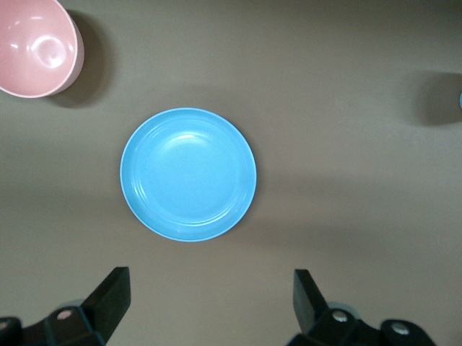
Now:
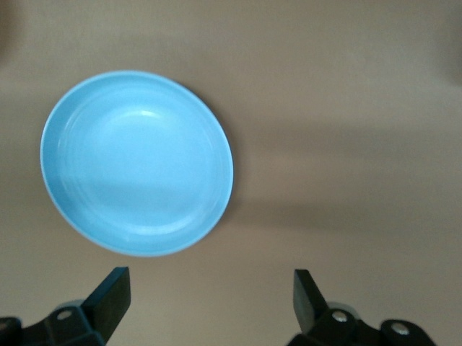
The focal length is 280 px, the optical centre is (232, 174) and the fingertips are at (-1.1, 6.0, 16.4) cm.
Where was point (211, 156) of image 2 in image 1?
[240, 169]
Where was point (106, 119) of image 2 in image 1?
[168, 139]
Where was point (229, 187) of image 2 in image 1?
[252, 193]
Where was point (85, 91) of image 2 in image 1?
[157, 119]
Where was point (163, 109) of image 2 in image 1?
[208, 134]
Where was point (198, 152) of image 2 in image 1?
[230, 165]
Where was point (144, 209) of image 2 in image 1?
[188, 206]
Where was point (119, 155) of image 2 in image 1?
[173, 165]
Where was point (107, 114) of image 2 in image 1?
[169, 136]
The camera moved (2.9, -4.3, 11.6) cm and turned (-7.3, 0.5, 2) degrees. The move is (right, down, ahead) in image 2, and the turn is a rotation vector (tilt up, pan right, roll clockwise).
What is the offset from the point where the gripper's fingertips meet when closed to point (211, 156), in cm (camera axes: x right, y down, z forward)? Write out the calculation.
Same point in image 1: (240, 169)
Lens distortion: small
Corrected for the turn = (240, 169) rotated by (7.3, -0.5, -2) degrees = (237, 133)
Shift in x = 237 - 211 = 26 px
Pixels from centre = 237 - 232 = 5 px
Depth = (focal length * move right - pixels from centre * move ahead) / shift = (280 * 2.9 - 5 * 11.6) / 26 = (812 - 58) / 26 = 754 / 26 = 29.0 cm
Right of the camera = (x - centre x) * depth / focal length = (211 - 232) * 29.0 / 280 = -2.2 cm
Down from the camera = (y - centre y) * depth / focal length = (156 - 174) * 29.0 / 280 = -1.9 cm
From the fingertips = (right, down, depth) - fingertips = (-2.2, -1.9, 29.0) - (-1.1, 6.0, 16.4) = (-1.1, -7.9, 12.6) cm
Between the fingers? no
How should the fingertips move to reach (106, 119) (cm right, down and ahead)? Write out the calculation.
Same point in image 1: (168, 139)
Lens distortion: small
Corrected for the turn = (168, 139) rotated by (7.3, -0.5, -2) degrees = (162, 104)
Shift in x = 162 - 106 = 56 px
Pixels from centre = 162 - 232 = -70 px
Depth = (focal length * move right - pixels from centre * move ahead) / shift = (280 * 2.9 - (-70) * 11.6) / 56 = (812 - (-812)) / 56 = 1624 / 56 = 29.0 cm
Right of the camera = (x - centre x) * depth / focal length = (106 - 232) * 29.0 / 280 = -13.1 cm
Down from the camera = (y - centre y) * depth / focal length = (119 - 174) * 29.0 / 280 = -5.7 cm
From the fingertips = (right, down, depth) - fingertips = (-13.1, -5.7, 29.0) - (-1.1, 6.0, 16.4) = (-12.0, -11.7, 12.6) cm
Between the fingers? no
